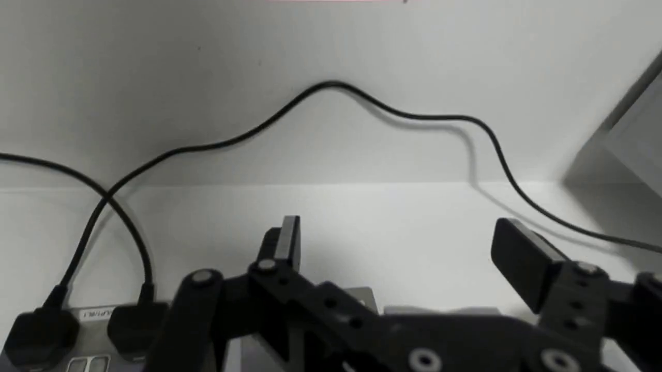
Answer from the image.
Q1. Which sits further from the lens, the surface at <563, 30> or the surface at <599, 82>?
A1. surface at <599, 82>

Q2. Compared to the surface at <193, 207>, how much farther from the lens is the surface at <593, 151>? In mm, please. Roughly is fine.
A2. 103

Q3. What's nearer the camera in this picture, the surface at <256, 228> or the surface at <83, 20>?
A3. surface at <83, 20>

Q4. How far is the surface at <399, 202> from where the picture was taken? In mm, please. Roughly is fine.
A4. 514

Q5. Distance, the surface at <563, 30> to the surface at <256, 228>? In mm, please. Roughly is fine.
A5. 425

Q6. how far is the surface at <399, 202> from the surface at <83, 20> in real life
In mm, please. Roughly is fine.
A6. 416

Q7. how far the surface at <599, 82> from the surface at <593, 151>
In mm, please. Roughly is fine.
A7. 142

